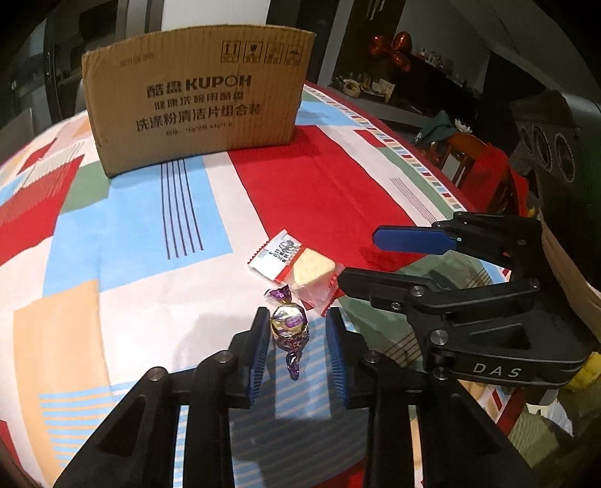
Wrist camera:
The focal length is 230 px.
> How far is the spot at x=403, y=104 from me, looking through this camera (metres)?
The camera is 2.280 m from the spot at x=403, y=104.
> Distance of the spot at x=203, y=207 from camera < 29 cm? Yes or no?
yes
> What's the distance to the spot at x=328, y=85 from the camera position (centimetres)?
Maybe 201.0 cm.
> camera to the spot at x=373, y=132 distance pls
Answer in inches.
Maybe 14.6 in.
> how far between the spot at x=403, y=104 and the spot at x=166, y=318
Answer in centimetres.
That's roughly 327.0 cm.
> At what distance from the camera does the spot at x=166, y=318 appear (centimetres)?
It's about 12.7 cm away.
